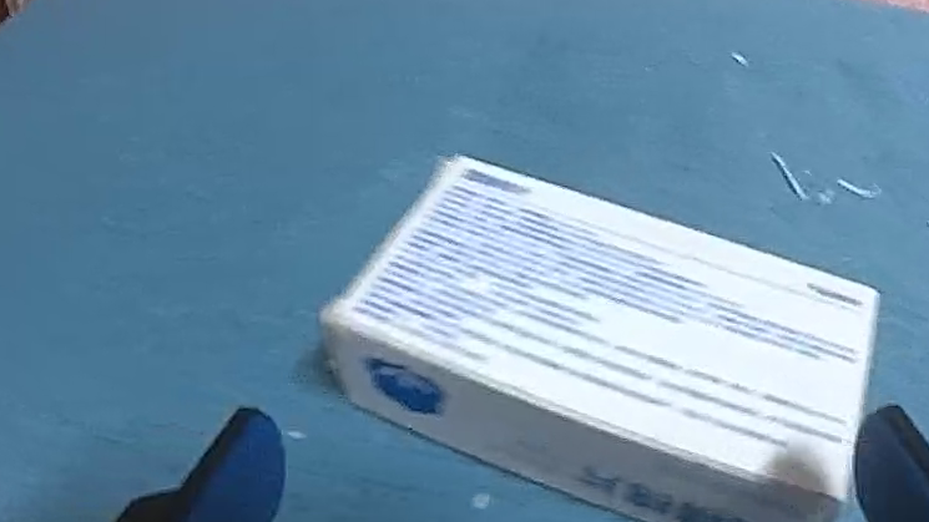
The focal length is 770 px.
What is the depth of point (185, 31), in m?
0.288
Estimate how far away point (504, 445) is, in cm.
15.1
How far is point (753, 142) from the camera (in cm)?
24.7
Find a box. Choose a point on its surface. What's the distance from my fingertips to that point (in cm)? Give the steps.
Where the fingertips would meet: pixel (570, 420), depth ≈ 13.1 cm
Box: pixel (606, 359), depth ≈ 14.2 cm
Forward = object depth - fingertip depth = 14.2 - 13.1 = 1.1 cm
Right of the fingertips ≈ 0.7 cm
Down from the fingertips ≈ -0.9 cm
Straight-line distance = √(forward² + right² + down²) = √(1.1² + 0.7² + (-0.9)²) = 1.6 cm
